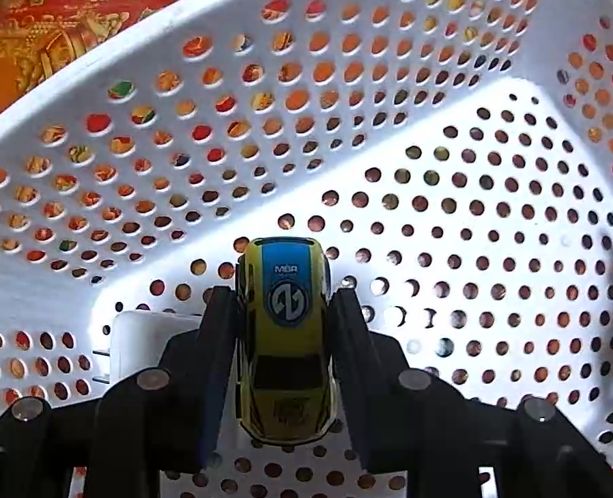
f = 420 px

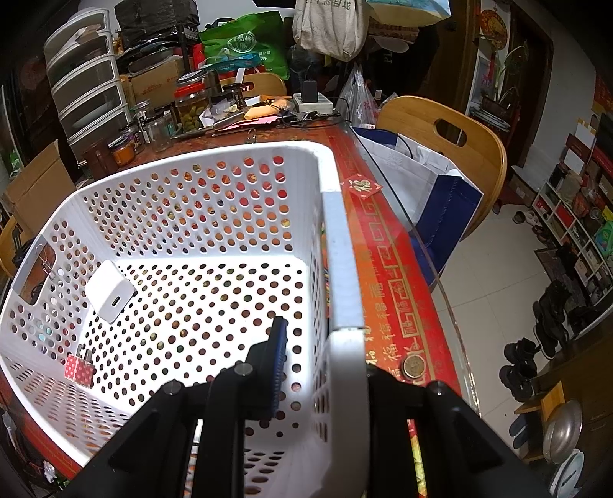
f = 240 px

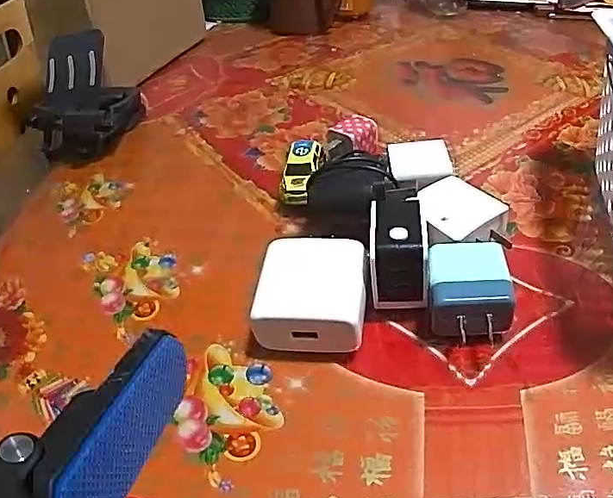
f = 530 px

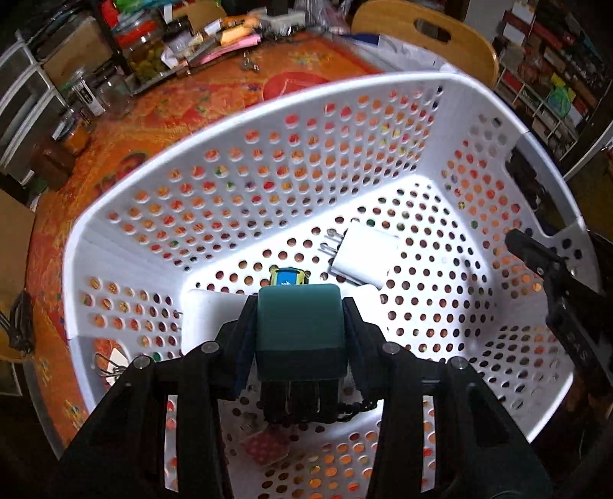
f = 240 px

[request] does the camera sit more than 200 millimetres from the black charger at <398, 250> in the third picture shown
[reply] yes
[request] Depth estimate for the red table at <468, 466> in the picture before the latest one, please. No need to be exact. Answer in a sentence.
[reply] The distance from the camera to the red table at <468, 466> in the picture before the latest one comes out to 228 millimetres.
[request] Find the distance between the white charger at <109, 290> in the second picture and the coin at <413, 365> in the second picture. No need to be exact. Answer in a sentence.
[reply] The vector from the white charger at <109, 290> in the second picture to the coin at <413, 365> in the second picture has a length of 278 millimetres.
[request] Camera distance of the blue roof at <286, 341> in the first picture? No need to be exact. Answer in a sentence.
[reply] From where the picture was taken, the blue roof at <286, 341> in the first picture is about 108 millimetres away.
